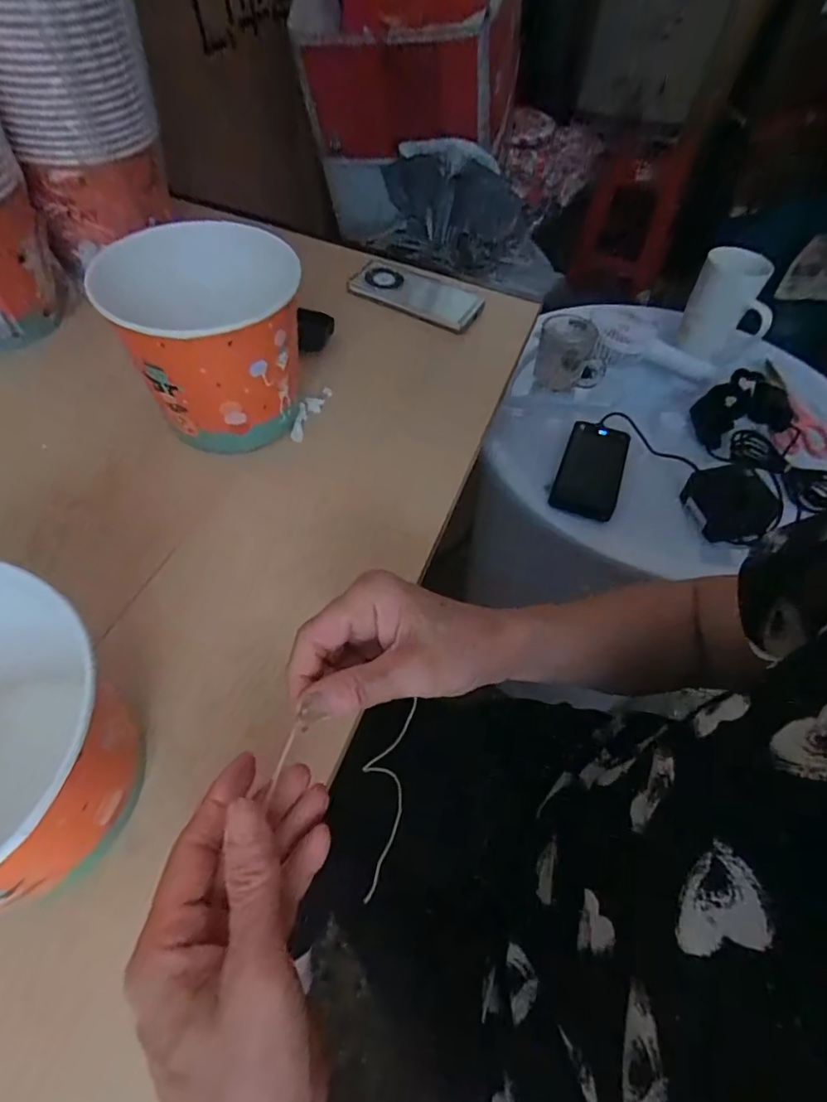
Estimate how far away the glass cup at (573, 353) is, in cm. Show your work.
Edge pixels: (569, 314), (569, 391)
Actual size across the view ≈ 11.0 cm
Size in pixels = 391 − 314 = 77 px
Focal length ≈ 520 px
Depth = focal length × actual size / size in pixels = 520 × 11.0 / 77 = 74.3 cm
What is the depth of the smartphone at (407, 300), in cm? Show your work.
Edge pixels: (357, 272), (476, 318)
Actual size across the view ≈ 16.2 cm
Size in pixels = √((476 − 357)² + (318 − 272)²) = 128 px
Depth = focal length × actual size / size in pixels = 520 × 16.2 / 128 = 65.8 cm
